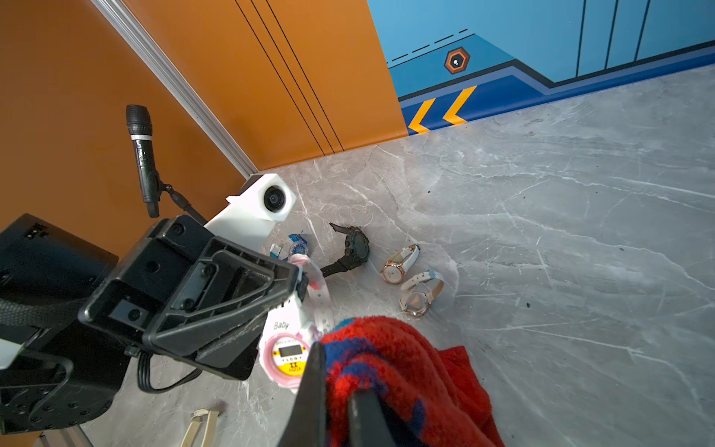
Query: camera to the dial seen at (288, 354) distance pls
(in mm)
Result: approx. 125 millimeters
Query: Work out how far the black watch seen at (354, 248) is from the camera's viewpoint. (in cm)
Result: approx. 39.0 centimeters
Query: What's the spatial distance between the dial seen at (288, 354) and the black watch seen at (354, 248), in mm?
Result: approx. 268 millimeters
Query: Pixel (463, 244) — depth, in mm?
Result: approx. 358 millimeters
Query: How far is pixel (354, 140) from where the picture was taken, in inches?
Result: approx. 28.2 inches
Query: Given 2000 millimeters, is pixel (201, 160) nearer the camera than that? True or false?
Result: true
